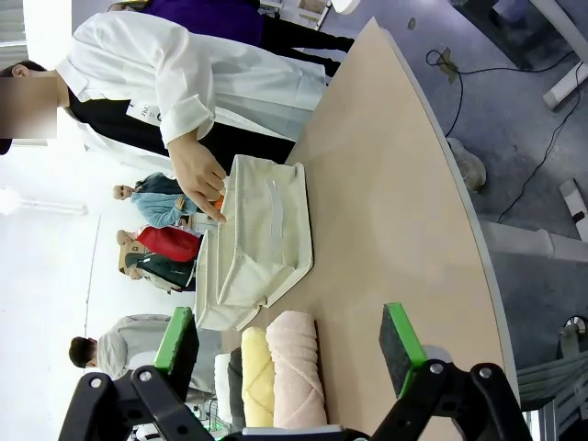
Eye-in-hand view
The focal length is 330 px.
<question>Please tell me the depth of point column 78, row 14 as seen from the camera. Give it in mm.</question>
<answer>About 2046 mm.</answer>
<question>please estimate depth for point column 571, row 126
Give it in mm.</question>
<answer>About 772 mm.</answer>
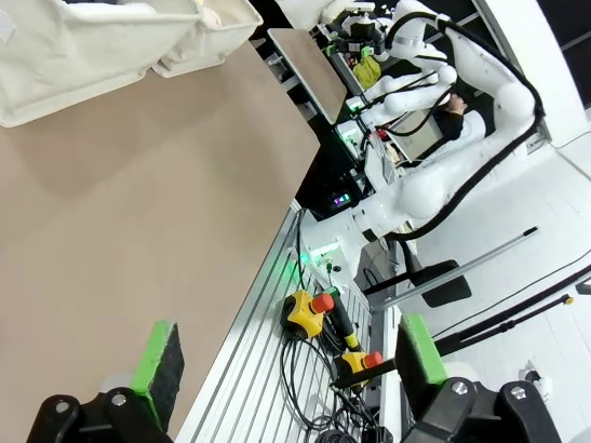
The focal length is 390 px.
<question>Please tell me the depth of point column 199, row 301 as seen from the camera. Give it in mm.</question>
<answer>About 420 mm.</answer>
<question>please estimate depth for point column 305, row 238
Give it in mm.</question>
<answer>About 1059 mm.</answer>
